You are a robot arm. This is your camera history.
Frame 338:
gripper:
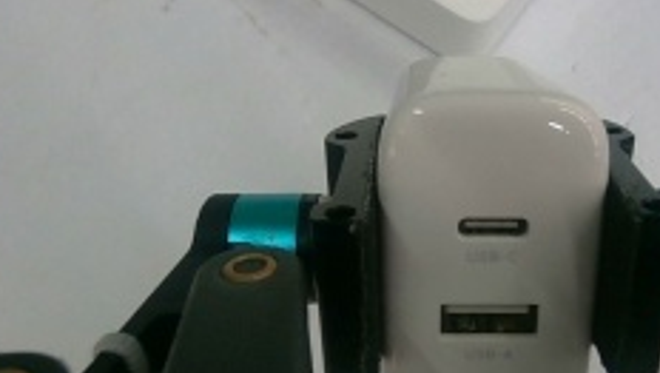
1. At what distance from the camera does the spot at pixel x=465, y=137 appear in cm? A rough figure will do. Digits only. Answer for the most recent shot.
9
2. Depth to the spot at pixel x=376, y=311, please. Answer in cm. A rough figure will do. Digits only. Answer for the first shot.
9
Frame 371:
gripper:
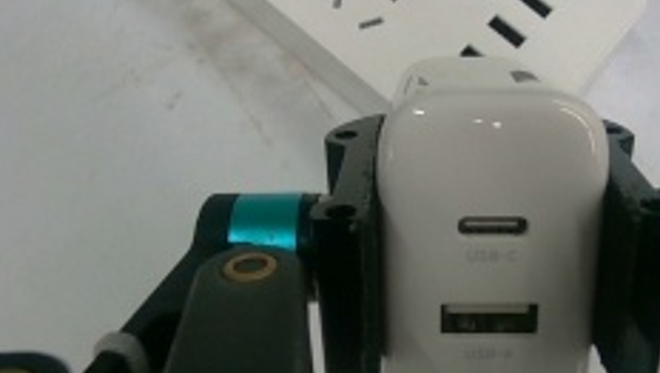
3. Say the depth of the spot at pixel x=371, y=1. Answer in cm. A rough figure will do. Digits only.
20
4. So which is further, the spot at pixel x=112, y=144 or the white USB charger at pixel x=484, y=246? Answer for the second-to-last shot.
spot at pixel x=112, y=144
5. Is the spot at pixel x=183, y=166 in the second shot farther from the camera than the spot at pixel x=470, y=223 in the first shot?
yep
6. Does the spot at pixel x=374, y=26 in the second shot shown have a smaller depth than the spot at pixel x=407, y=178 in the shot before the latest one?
nope
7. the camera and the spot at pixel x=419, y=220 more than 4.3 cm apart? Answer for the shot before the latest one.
yep
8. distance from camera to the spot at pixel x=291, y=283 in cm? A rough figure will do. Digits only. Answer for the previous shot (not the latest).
8
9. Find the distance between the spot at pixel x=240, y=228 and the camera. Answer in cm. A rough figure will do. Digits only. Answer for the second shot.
9
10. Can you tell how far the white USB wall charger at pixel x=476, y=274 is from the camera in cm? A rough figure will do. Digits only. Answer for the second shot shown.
9
